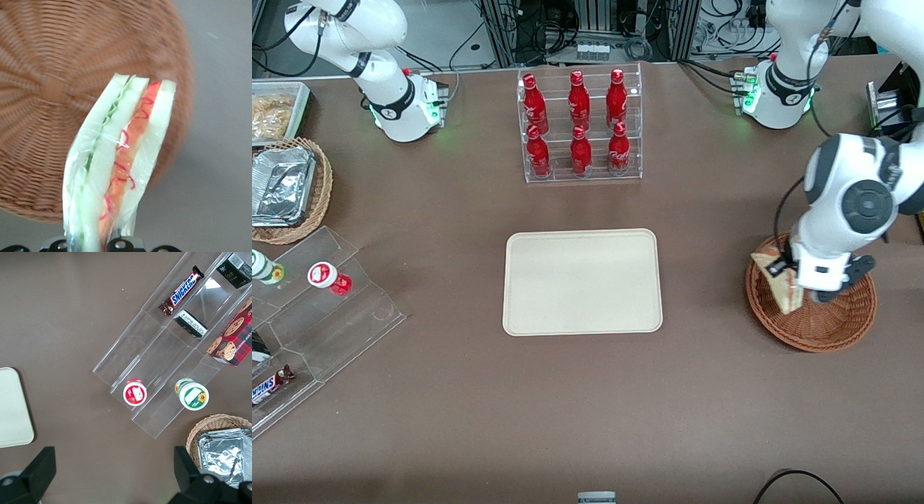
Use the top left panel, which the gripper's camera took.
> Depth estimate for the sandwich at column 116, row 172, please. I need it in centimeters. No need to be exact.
14 centimeters.
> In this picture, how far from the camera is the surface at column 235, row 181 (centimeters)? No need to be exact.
31 centimeters.
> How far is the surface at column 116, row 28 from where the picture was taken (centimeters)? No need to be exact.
28 centimeters.
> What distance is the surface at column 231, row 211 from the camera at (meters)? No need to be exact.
0.31 meters.
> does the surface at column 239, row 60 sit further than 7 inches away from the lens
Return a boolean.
True
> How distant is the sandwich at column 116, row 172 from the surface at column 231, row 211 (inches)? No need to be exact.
9 inches.
